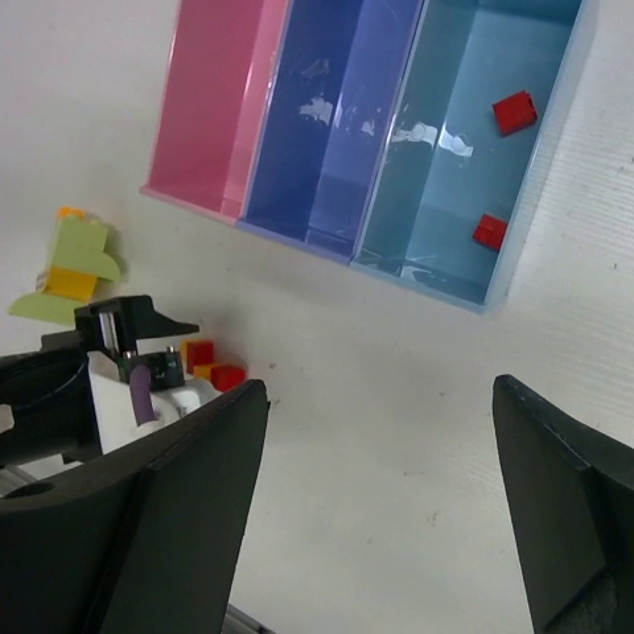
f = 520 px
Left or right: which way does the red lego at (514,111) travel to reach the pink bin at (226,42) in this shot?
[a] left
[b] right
a
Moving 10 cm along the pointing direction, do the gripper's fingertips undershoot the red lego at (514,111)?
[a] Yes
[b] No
a
